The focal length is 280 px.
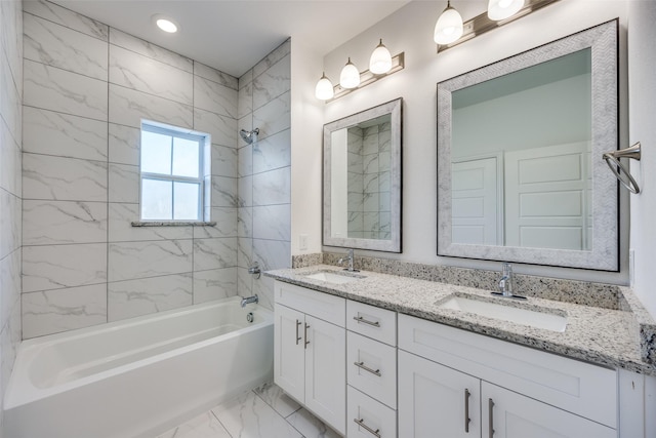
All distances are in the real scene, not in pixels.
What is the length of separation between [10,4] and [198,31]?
39.7 inches

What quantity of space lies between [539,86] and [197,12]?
2.17 metres

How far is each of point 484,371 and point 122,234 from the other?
248 centimetres

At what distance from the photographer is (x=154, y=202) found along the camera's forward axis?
239 centimetres

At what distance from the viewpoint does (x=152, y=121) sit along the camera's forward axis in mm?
2285

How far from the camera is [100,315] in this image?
2.05 meters

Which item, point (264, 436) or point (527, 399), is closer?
point (527, 399)

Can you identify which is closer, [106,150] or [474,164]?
[474,164]

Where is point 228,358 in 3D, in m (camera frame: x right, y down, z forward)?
(-0.69, 0.96, 1.91)

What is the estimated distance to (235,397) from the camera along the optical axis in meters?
1.93

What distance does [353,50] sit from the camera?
2178mm

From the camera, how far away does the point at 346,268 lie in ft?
6.91

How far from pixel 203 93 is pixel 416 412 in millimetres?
2877

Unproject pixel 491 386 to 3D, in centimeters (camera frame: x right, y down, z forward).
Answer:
(56, 57, 95)

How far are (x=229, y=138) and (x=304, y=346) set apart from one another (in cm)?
208

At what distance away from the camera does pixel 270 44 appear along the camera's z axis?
7.48 ft

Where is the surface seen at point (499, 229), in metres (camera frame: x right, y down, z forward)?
(0.88, 0.05, 1.41)

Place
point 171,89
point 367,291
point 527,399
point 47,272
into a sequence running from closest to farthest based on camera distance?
point 527,399 → point 367,291 → point 47,272 → point 171,89

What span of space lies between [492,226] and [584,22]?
37.8 inches

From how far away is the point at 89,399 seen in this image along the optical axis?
4.64 feet

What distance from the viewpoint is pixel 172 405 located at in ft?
5.46

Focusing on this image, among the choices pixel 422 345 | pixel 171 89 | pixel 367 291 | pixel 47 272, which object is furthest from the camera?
pixel 171 89
